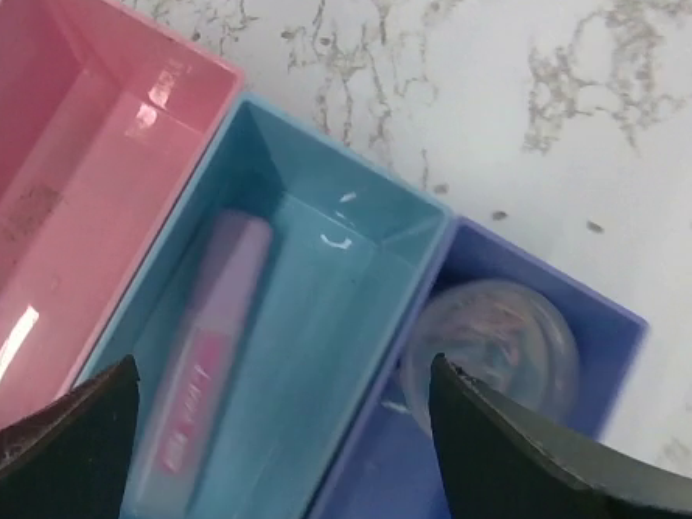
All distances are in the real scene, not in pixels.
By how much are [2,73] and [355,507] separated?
20.3 centimetres

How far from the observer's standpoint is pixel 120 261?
0.234 meters

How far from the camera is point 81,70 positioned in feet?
0.776

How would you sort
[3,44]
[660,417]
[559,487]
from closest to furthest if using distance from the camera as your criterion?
[559,487], [3,44], [660,417]

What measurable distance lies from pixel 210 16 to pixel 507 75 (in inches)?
5.22

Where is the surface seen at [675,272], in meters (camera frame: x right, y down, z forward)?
(0.148, 0.006, 0.288)

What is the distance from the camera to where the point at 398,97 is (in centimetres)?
26.9

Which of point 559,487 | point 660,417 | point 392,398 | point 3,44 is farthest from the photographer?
point 660,417

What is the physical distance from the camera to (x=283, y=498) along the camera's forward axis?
0.609 ft

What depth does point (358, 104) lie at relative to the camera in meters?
0.265

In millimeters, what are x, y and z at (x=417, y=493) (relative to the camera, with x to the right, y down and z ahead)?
(29, 96, 249)

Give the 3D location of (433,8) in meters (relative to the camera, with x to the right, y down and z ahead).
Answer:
(0.038, -0.111, 0.278)

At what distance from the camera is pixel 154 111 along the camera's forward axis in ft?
0.795

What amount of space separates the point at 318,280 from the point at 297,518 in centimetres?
10.5

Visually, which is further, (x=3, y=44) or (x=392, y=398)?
(x=392, y=398)

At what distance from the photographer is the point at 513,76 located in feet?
0.927

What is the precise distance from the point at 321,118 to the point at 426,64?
0.054m

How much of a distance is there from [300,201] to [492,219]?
0.085 metres

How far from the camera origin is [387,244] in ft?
0.786

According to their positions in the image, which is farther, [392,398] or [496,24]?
[496,24]

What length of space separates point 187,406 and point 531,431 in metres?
0.164

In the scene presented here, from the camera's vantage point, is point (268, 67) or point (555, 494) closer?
point (555, 494)

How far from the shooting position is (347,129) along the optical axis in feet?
0.861
